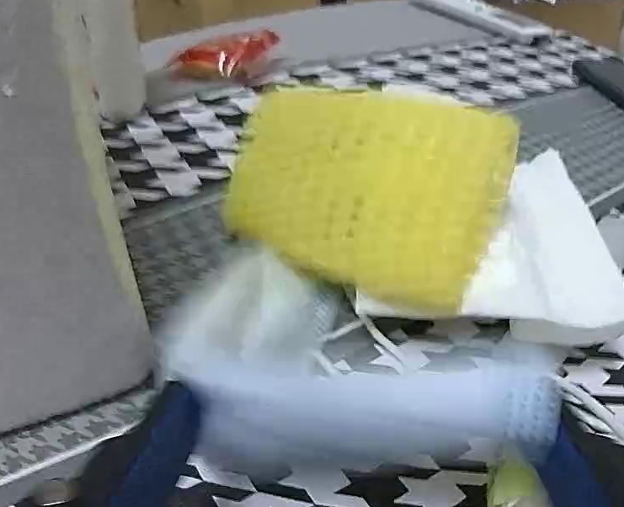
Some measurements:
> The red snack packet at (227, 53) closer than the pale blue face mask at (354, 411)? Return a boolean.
false
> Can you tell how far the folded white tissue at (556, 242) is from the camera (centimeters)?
Estimated at 17.6 centimeters.
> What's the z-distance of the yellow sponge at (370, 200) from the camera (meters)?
I'd say 0.174 meters.
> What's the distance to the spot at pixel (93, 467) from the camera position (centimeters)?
Roughly 7.8 centimeters.
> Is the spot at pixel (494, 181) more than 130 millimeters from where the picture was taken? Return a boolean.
true
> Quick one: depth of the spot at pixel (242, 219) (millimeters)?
The depth is 200 millimeters.
